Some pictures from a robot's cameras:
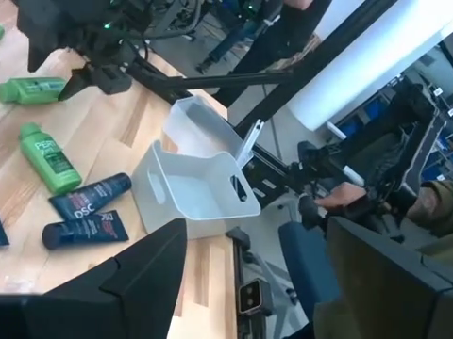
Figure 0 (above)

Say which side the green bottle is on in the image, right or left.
left

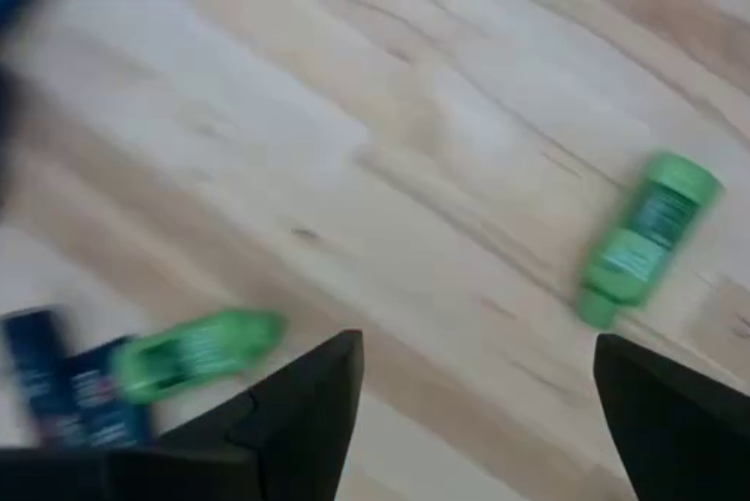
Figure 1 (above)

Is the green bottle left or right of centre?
right

